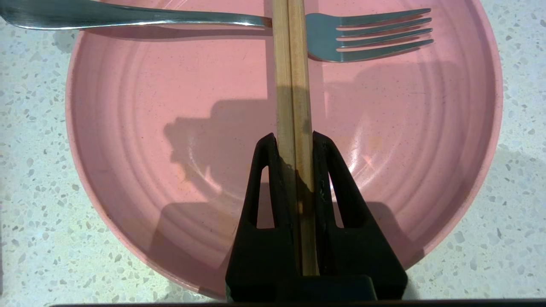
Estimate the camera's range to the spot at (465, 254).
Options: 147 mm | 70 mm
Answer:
147 mm
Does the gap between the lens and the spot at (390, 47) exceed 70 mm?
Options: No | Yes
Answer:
Yes
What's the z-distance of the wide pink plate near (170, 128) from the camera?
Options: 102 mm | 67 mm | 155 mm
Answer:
155 mm
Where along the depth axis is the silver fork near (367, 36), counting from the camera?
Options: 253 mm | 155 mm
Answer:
155 mm
